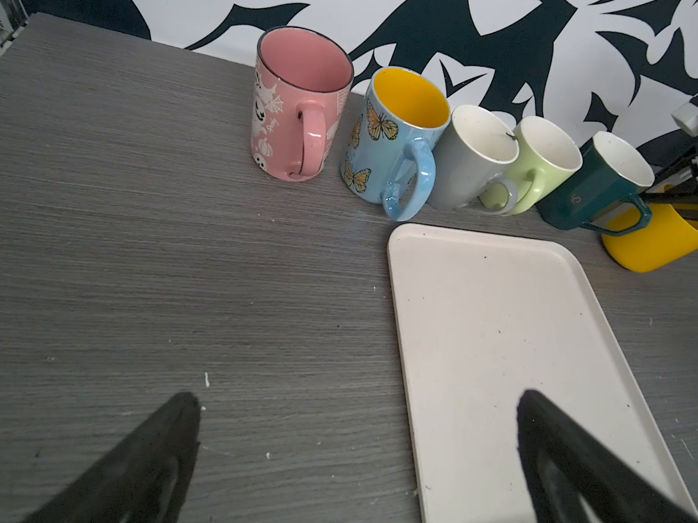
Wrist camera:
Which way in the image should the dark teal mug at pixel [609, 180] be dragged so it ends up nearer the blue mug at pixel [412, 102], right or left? left
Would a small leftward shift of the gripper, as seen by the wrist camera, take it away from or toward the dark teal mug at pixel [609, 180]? away from
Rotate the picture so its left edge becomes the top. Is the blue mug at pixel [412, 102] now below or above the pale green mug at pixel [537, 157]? above
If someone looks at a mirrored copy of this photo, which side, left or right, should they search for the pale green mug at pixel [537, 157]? left
